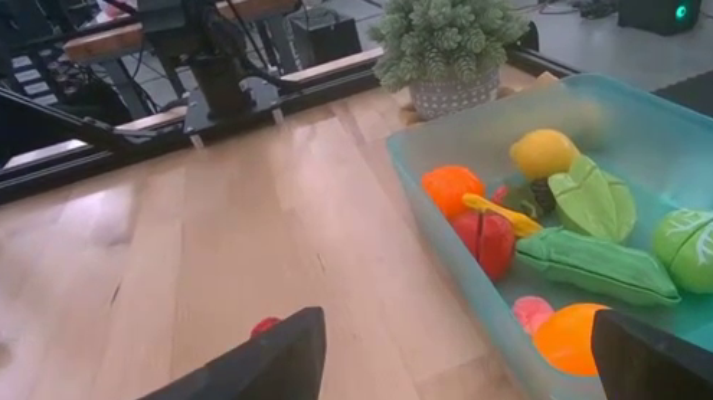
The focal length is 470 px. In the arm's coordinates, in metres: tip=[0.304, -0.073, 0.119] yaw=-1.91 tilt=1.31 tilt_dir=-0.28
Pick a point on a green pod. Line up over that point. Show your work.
Green pod: pixel (595, 269)
Where the gripper would land: below the image
Gap right in the image: about 0.072 m
Gap up in the image: about 0.138 m
Image right, in the arm's axes = (cos(yaw), sin(yaw)) = (cos(-1.91), sin(-1.91)) = (-0.333, -0.943)
Image up, in the arm's axes = (-sin(yaw), cos(yaw)) = (0.943, -0.333)
Move = gap right * image right + gap up * image up = 0.072 * (-0.333, -0.943) + 0.138 * (0.943, -0.333) = (0.106, -0.114) m
Goal = tip + move = (0.304, -0.073) + (0.106, -0.114) = (0.410, -0.187) m
Length of the move = sqrt(0.106^2 + (-0.114)^2) = 0.156 m
Lined up already (within 0.02 m)? 0.156 >= 0.02, so no
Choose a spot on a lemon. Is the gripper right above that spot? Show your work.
Lemon: pixel (545, 150)
Where the gripper would land: below the image
Gap right in the image: about 0.070 m
Gap up in the image: about 0.264 m
Image right, in the arm's axes = (cos(yaw), sin(yaw)) = (cos(-1.91), sin(-1.91)) = (-0.333, -0.943)
Image up, in the arm's axes = (-sin(yaw), cos(yaw)) = (0.943, -0.333)
Move = gap right * image right + gap up * image up = 0.070 * (-0.333, -0.943) + 0.264 * (0.943, -0.333) = (0.226, -0.154) m
Goal = tip + move = (0.304, -0.073) + (0.226, -0.154) = (0.530, -0.227) m
Length of the move = sqrt(0.226^2 + (-0.154)^2) = 0.273 m
Lined up (within 0.02 m)? 0.273 >= 0.02, so no
